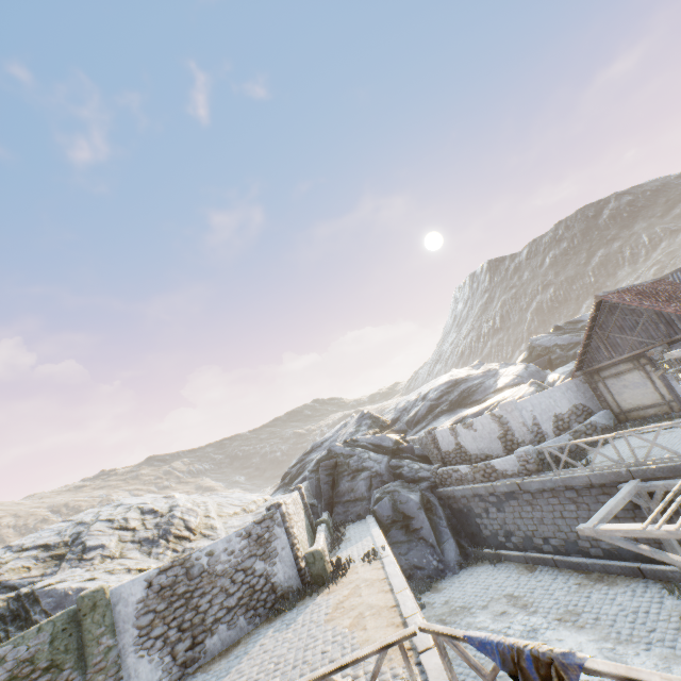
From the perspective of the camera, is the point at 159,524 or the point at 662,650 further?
the point at 159,524

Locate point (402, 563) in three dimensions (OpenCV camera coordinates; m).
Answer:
(3.20, 11.46, 17.50)

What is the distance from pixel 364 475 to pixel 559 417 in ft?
36.7

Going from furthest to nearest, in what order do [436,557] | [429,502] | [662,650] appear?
[429,502] → [436,557] → [662,650]

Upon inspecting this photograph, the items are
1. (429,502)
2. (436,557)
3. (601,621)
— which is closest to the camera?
(601,621)

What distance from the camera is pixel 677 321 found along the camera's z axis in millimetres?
13906

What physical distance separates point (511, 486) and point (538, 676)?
12866 mm

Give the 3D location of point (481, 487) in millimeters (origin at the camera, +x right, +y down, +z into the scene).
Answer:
(6923, 7236, 16719)

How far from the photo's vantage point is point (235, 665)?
9.20m

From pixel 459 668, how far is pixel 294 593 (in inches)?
224

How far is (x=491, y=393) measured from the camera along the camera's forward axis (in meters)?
29.0

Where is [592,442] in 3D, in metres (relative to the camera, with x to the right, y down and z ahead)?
(11.57, 4.67, 15.66)

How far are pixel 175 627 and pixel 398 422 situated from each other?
25.1m

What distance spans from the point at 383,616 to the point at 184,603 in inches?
248

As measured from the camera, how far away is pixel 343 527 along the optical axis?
20.2 metres

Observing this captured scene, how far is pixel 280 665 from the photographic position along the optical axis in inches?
326

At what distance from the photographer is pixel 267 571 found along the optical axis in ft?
39.6

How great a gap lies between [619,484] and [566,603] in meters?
4.44

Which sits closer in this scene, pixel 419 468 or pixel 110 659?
pixel 110 659

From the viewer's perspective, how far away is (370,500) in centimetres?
2023

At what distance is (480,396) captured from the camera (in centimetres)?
2956

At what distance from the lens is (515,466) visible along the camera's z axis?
602 inches

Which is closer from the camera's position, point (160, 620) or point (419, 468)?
point (160, 620)
